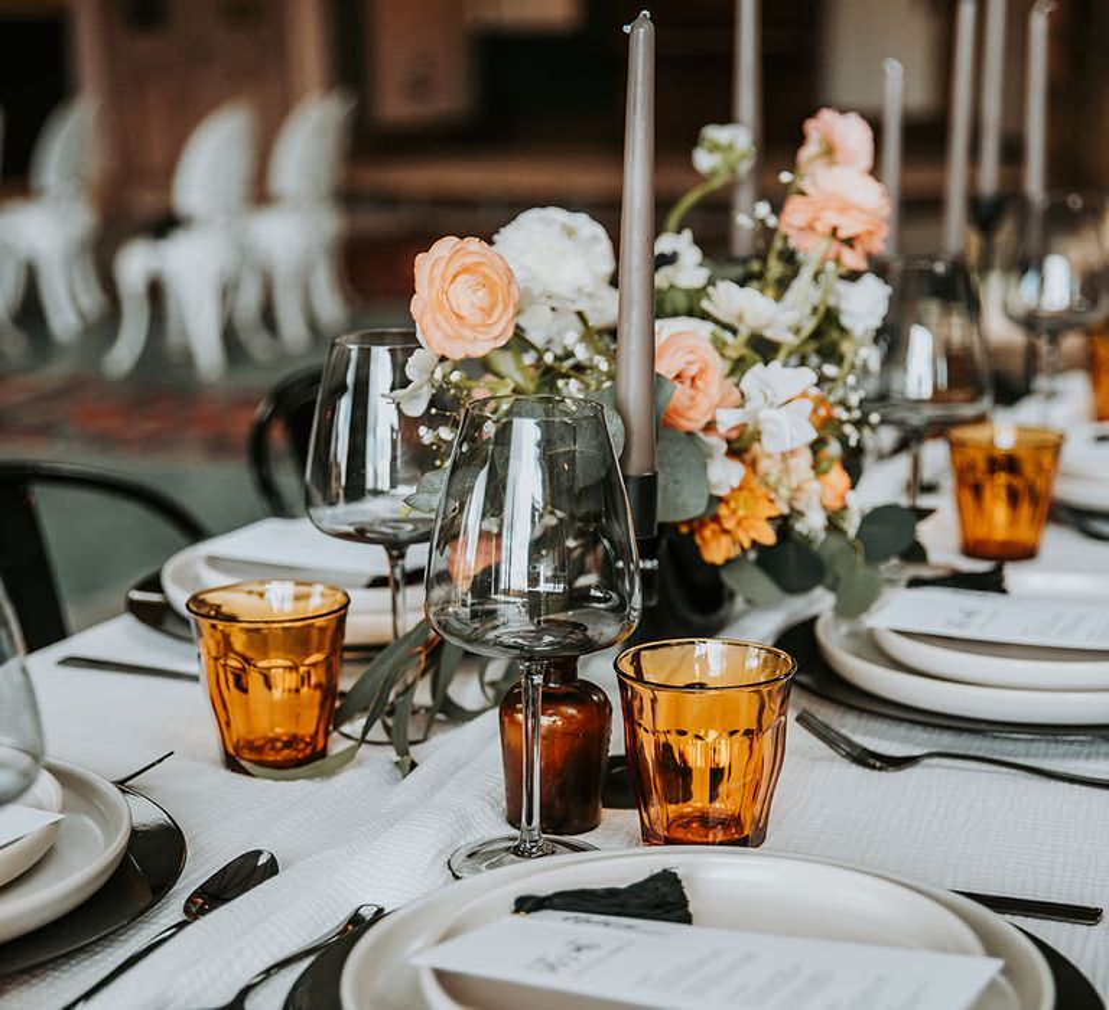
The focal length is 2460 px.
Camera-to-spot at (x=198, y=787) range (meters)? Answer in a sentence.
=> The camera is 1.34 meters from the spot at (x=198, y=787).
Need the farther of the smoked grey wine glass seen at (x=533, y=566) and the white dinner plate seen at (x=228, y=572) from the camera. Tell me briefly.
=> Looks like the white dinner plate.
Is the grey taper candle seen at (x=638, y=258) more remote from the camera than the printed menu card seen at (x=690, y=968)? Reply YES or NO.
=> YES
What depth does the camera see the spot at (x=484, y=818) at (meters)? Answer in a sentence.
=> The camera is 1.26 meters from the spot at (x=484, y=818).
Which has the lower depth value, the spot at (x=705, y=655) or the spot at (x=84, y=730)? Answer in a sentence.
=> The spot at (x=705, y=655) is closer to the camera.
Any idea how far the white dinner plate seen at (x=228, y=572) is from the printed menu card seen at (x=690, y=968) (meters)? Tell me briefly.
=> About 0.77 meters.
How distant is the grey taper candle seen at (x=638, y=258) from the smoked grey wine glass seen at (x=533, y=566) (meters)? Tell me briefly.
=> Best guess: 0.22 meters.
